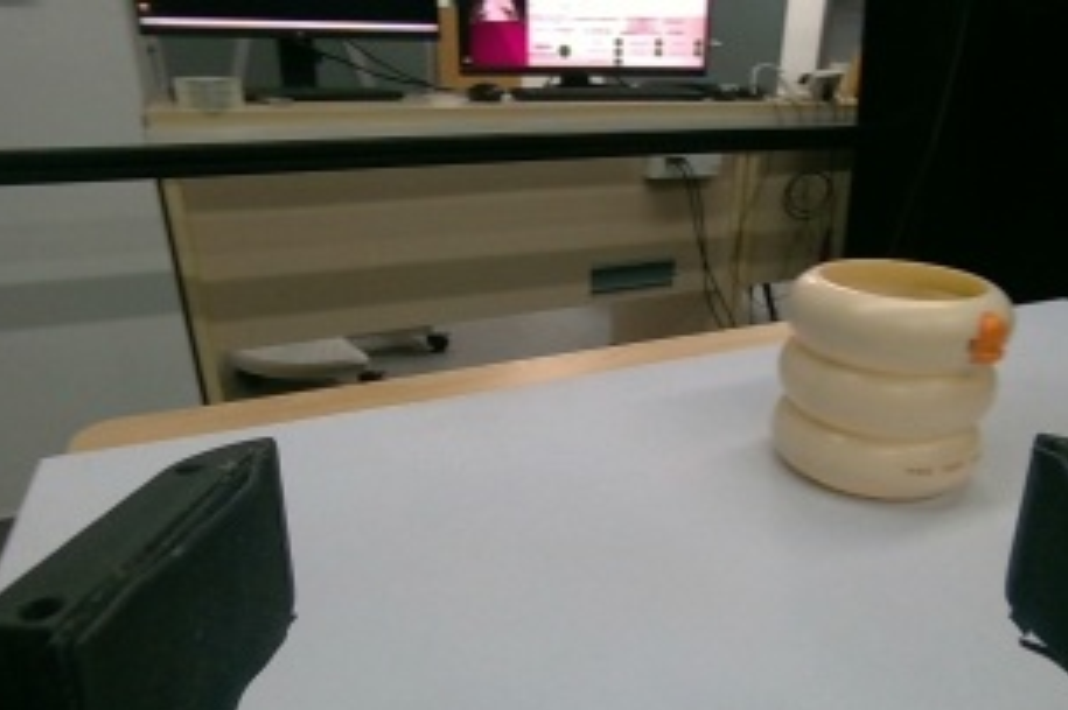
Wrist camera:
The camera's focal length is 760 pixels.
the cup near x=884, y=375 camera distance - 13.5 inches.
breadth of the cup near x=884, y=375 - 3.8 inches.
